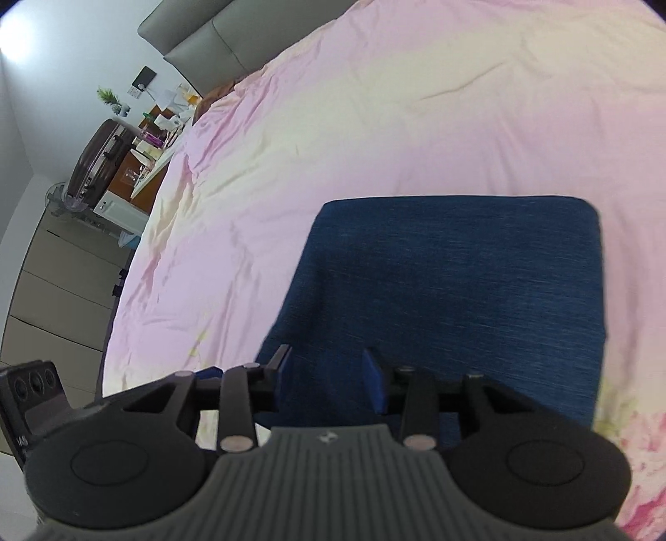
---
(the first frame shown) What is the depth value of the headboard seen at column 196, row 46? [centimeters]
87.2 cm, roughly.

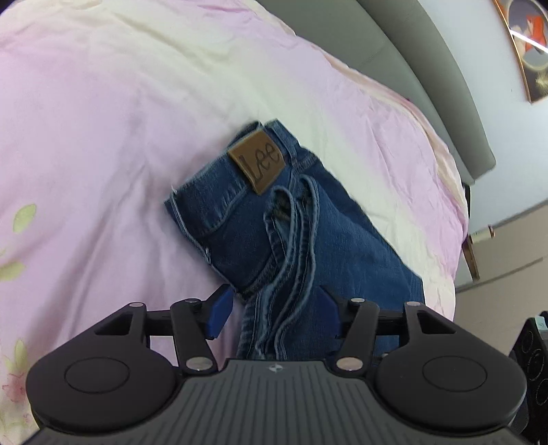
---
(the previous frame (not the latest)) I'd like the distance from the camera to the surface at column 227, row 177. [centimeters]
The camera is 59.7 cm from the surface at column 227, row 177.

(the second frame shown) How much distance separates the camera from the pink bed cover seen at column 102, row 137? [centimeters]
Roughly 16.3 cm from the viewpoint.

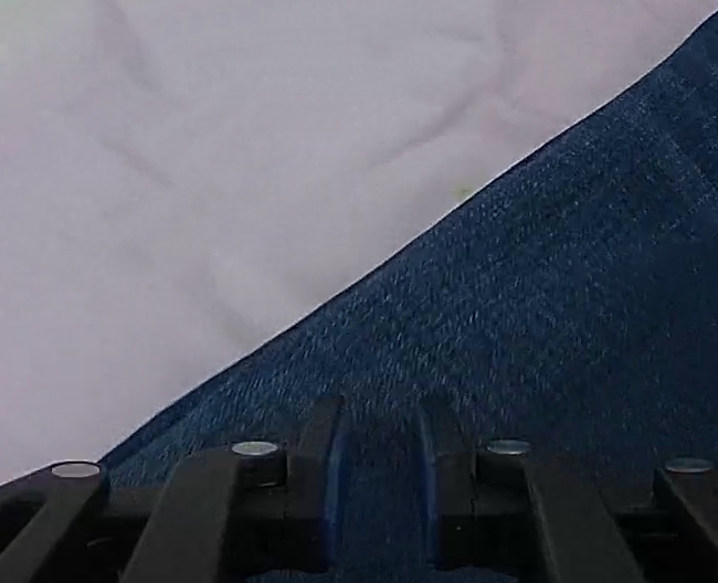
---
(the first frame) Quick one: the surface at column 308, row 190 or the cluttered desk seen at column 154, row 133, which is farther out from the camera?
It's the cluttered desk seen at column 154, row 133.

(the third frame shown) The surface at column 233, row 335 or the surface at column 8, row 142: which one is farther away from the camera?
The more distant is the surface at column 8, row 142.

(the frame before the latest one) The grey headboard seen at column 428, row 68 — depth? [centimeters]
The grey headboard seen at column 428, row 68 sits about 76.7 cm away.

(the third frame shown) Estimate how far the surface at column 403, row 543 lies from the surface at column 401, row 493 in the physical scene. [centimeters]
Straight line: 1.1 cm.

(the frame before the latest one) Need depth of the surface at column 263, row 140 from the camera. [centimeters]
Around 26.9 cm.

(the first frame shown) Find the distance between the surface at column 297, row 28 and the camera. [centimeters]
74.5 cm, roughly.

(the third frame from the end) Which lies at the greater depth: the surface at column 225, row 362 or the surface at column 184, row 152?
The more distant is the surface at column 184, row 152.

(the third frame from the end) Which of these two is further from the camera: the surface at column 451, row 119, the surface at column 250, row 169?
The surface at column 250, row 169, by depth.

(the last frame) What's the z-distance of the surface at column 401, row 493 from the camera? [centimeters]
It's roughly 17.1 cm from the lens.

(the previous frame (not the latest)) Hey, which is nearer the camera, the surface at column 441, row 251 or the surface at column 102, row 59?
Looks like the surface at column 102, row 59.

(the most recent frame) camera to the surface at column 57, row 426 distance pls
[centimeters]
It's roughly 20.0 cm from the lens.

